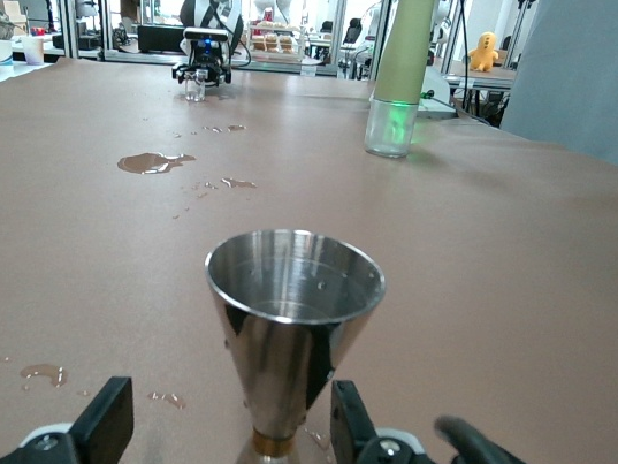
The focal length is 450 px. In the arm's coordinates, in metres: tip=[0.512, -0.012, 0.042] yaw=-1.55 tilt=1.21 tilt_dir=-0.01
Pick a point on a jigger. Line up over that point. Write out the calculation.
Jigger: pixel (292, 307)
Going straight down, the gripper lands at: (231, 410)
Gap right in the image ≈ 0.018 m
Gap up in the image ≈ -0.006 m (measured in the arm's xy plane; from this camera angle, the point appears above the landing spot)
Image right, in the arm's axes = (cos(yaw), sin(yaw)) = (cos(-1.55), sin(-1.55)) = (0.021, -1.000)
Image up, in the arm's axes = (-sin(yaw), cos(yaw)) = (1.000, 0.021)
Move = gap right × image right + gap up × image up = 0.018 × (0.021, -1.000) + (-0.006) × (1.000, 0.021) = (-0.006, -0.018) m
New position = tip + move = (0.512, -0.012) + (-0.006, -0.018) = (0.506, -0.030) m
Distance to move = √((-0.006)² + (-0.018)²) = 0.019 m
Lined up already (within 0.02 m)? 0.019 < 0.02, so yes
